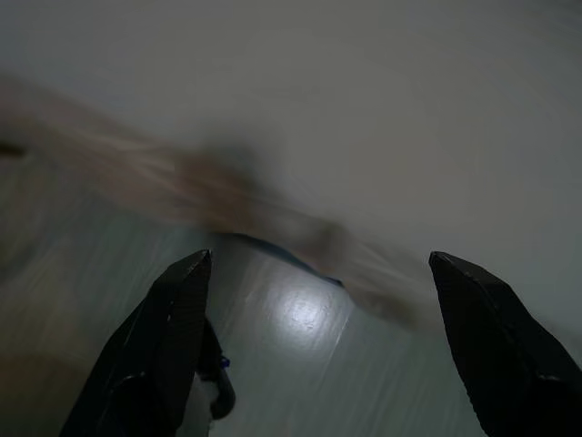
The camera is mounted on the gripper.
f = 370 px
Question: So how much further back is the spot at pixel <304, 349> than the spot at pixel <275, 177>, then?
Answer: The spot at pixel <304, 349> is 396 mm farther back.

Question: From this vantage point, how far off is the spot at pixel <107, 375>?
Answer: 65 mm.

Question: the spot at pixel <288, 288> vs the spot at pixel <186, 360>, which is further away
Answer: Probably the spot at pixel <288, 288>.

Question: What's the spatial distance between the spot at pixel <288, 288> and the spot at pixel <186, 360>?
Answer: Approximately 563 mm.

Question: Range to the spot at pixel <193, 240>?
Answer: Maybe 693 mm.

